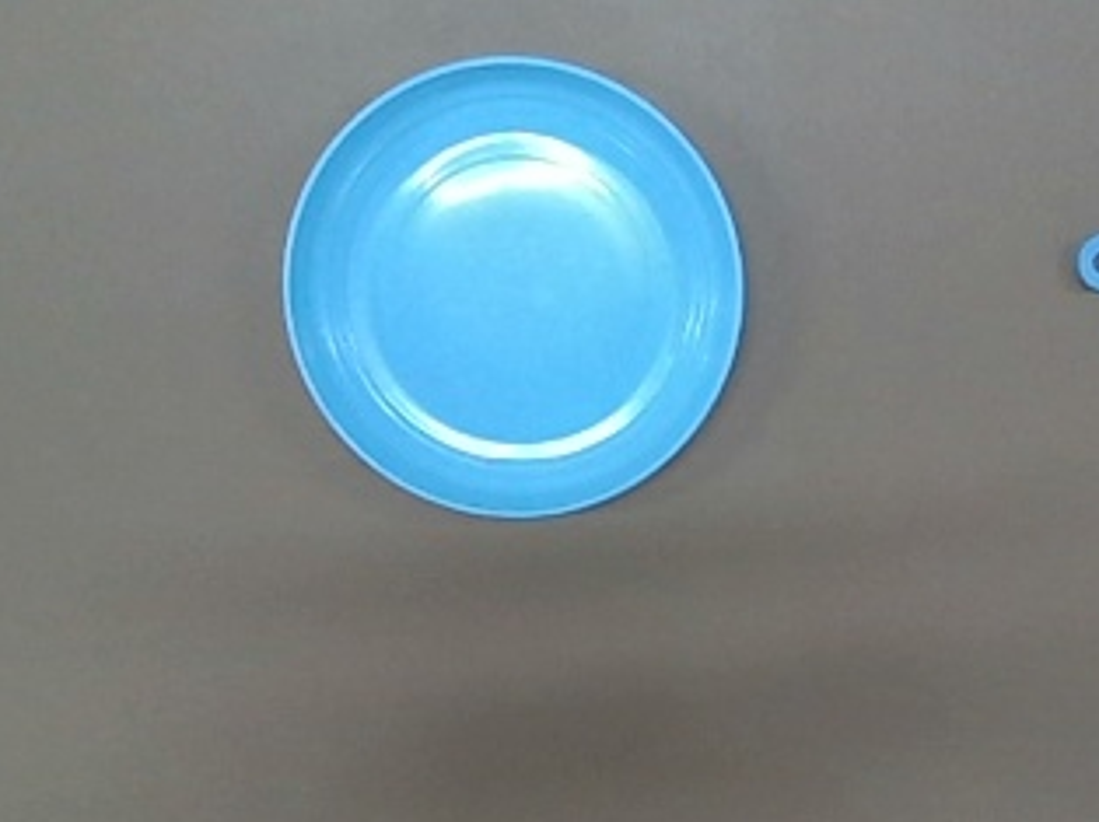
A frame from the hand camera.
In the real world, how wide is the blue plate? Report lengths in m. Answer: approx. 0.197 metres
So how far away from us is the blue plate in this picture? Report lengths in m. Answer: approx. 0.601 metres
